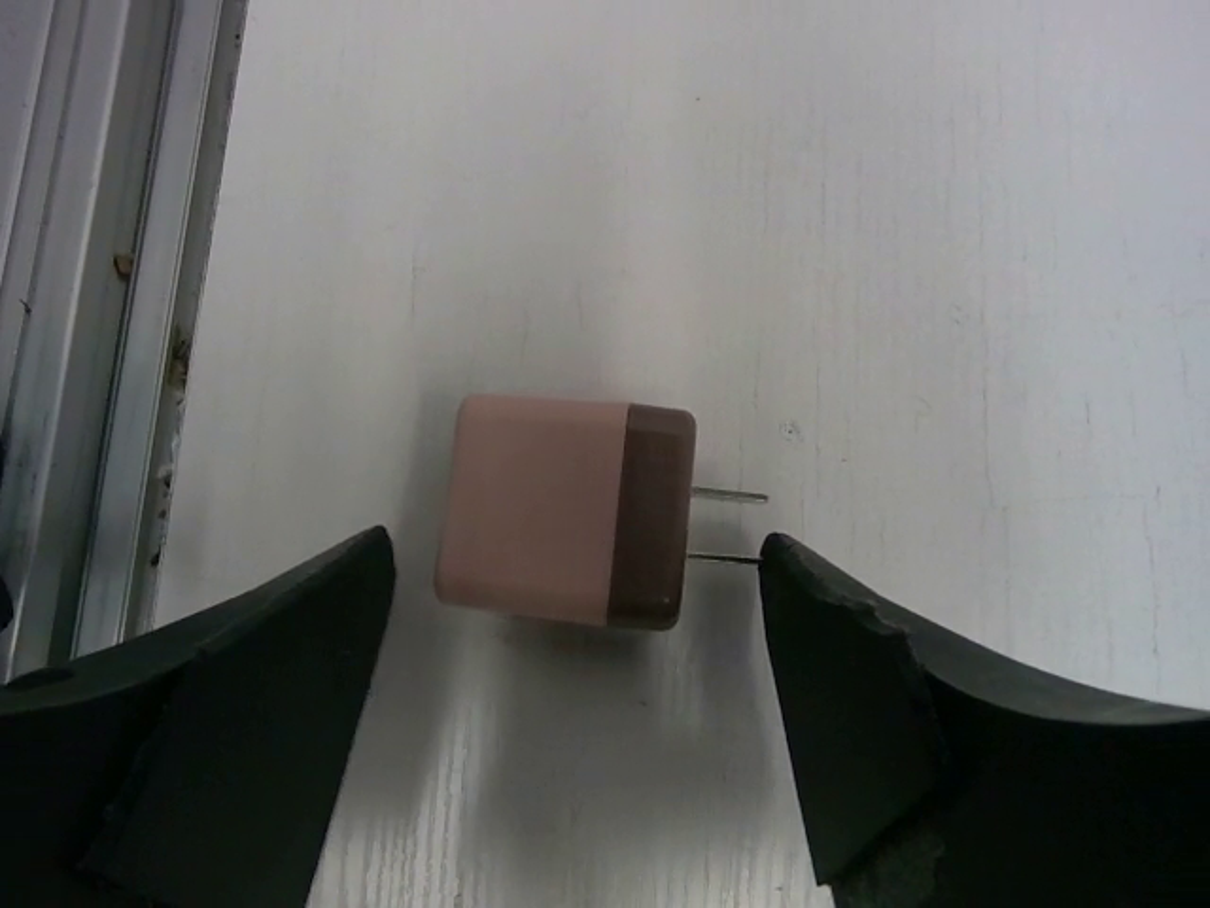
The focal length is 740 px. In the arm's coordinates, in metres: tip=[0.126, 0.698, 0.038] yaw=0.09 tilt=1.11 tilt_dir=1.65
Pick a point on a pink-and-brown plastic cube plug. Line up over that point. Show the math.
Pink-and-brown plastic cube plug: at (566, 511)
Spot straight below the gripper: (574, 547)
Gap right in the image ≈ -0.002 m
Gap up in the image ≈ 0.004 m
Image right, in the arm's axes = (cos(yaw), sin(yaw)) = (cos(0.09), sin(0.09)) = (0.996, 0.090)
Image up, in the arm's axes = (-sin(yaw), cos(yaw)) = (-0.090, 0.996)
Move = gap right * image right + gap up * image up = -0.002 * (0.996, 0.090) + 0.004 * (-0.090, 0.996) = (-0.002, 0.004) m
Goal = tip + move = (0.126, 0.698) + (-0.002, 0.004) = (0.124, 0.702) m
Distance to move = sqrt((-0.002)^2 + 0.004^2) = 0.004 m
Lined up before moving (within 0.02 m)? 0.004 < 0.02, so yes
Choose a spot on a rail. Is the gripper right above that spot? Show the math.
Rail: at (114, 320)
Spot straight below the gripper: (574, 547)
Gap right in the image ≈ -0.110 m
Gap up in the image ≈ 0.053 m
Image right, in the arm's axes = (cos(yaw), sin(yaw)) = (cos(0.09), sin(0.09)) = (0.996, 0.090)
Image up, in the arm's axes = (-sin(yaw), cos(yaw)) = (-0.090, 0.996)
Move = gap right * image right + gap up * image up = -0.110 * (0.996, 0.090) + 0.053 * (-0.090, 0.996) = (-0.114, 0.043) m
Goal = tip + move = (0.126, 0.698) + (-0.114, 0.043) = (0.012, 0.741) m
Distance to move = sqrt((-0.114)^2 + 0.043^2) = 0.122 m
Lined up (within 0.02 m)? 0.122 >= 0.02, so no
